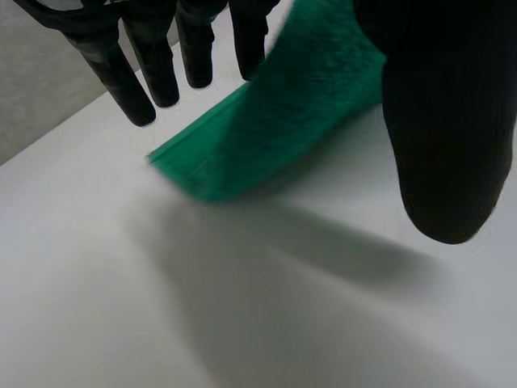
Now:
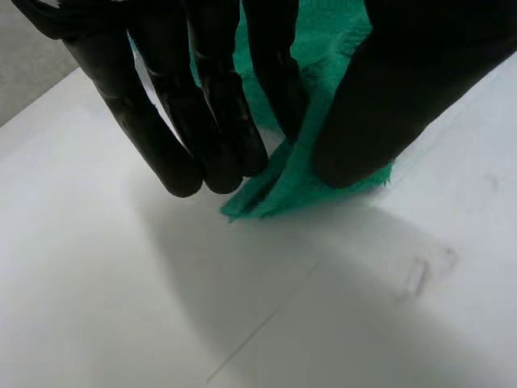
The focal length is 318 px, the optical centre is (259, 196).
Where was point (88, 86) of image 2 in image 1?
out of view
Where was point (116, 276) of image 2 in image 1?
out of view
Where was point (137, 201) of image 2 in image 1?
out of view
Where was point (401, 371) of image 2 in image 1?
out of view
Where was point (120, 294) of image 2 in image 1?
out of view
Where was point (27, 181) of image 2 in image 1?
out of view
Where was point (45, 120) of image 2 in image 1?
out of view
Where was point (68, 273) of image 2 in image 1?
out of view
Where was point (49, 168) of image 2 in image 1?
out of view
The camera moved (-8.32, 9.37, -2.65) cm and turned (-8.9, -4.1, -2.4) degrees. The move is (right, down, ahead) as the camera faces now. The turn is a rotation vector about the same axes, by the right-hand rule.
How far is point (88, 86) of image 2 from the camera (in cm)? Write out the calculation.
In image 1: out of view, so can't triangulate
Estimated depth ~ 40.2 cm
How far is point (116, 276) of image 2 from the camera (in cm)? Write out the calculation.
In image 1: out of view, so can't triangulate
Estimated depth ~ 16.4 cm
